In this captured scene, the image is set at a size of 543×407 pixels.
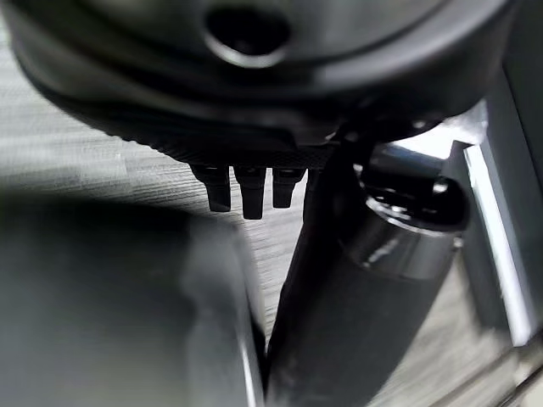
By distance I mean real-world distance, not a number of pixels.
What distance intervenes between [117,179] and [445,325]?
1.067 metres

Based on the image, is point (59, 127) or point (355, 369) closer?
point (355, 369)

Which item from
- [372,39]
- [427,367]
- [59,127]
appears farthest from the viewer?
[427,367]

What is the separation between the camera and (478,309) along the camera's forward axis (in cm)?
93.7

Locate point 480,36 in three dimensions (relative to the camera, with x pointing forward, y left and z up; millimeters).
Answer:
(42, -32, 29)

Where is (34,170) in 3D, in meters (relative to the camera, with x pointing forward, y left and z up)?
(0.514, 0.499, 0.088)

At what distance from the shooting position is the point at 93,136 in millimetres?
560

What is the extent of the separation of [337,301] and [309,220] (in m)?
0.022

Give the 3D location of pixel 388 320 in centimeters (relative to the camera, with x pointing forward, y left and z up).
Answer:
(6.3, -2.6, -2.6)

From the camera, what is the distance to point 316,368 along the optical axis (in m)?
0.077

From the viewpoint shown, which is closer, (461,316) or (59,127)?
(59,127)

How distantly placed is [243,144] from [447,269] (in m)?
0.060

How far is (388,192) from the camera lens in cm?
6.1

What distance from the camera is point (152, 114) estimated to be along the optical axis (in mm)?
59

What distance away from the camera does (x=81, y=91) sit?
5.3cm

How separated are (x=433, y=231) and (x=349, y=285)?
0.022 metres

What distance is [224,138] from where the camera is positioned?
0.218ft

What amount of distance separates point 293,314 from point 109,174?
2.062 ft

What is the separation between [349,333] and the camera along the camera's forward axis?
2.66 inches

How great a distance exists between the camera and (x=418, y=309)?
0.062m

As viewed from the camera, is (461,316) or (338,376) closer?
(338,376)

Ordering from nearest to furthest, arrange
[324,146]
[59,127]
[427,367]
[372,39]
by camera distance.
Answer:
[372,39] → [324,146] → [59,127] → [427,367]

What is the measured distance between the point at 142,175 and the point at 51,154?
6.75 inches
